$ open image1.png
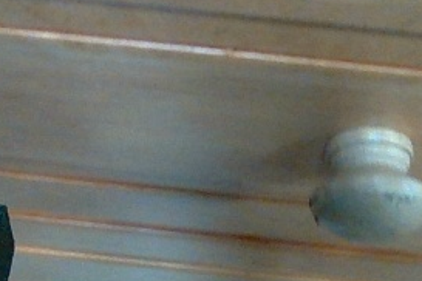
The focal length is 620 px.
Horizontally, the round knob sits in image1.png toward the right.
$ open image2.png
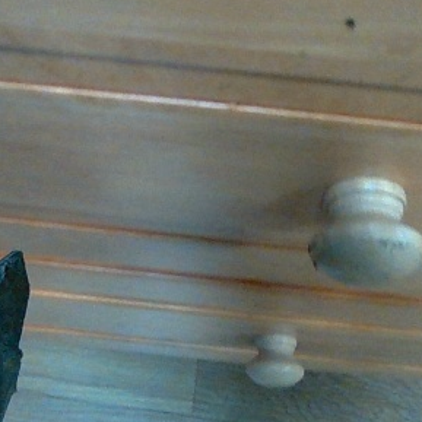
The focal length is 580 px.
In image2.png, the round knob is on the right.
